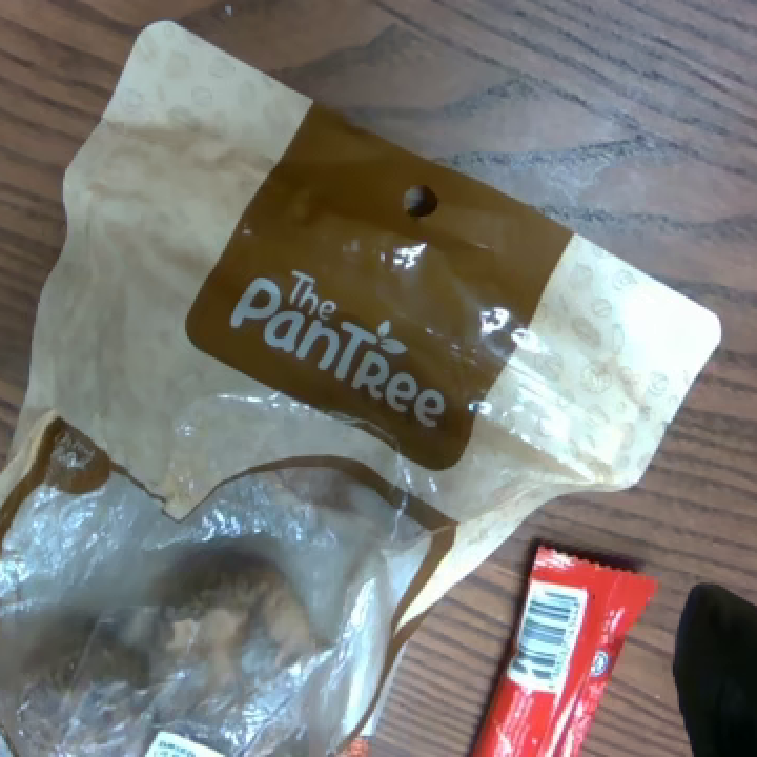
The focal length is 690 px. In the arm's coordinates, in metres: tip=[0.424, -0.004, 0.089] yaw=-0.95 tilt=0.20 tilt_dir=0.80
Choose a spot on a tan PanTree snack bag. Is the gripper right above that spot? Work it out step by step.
Tan PanTree snack bag: at (354, 364)
Going straight down, the gripper lands at: (317, 452)
Error right in the picture: about 0.009 m
Error up in the picture: about 0.021 m
Picture right, in the arm's axes = (cos(yaw), sin(yaw)) = (cos(-0.95), sin(-0.95)) = (0.582, -0.813)
Picture up, in the arm's axes = (-sin(yaw), cos(yaw)) = (0.813, 0.582)
Move = error right * picture right + error up * picture up = 0.009 * (0.582, -0.813) + 0.021 * (0.813, 0.582) = (0.022, 0.005) m
New position = tip + move = (0.424, -0.004) + (0.022, 0.005) = (0.446, 0.001) m
Distance to move = sqrt(0.022^2 + 0.005^2) = 0.023 m
Lined up (within 0.02 m)? 0.023 >= 0.02, so no
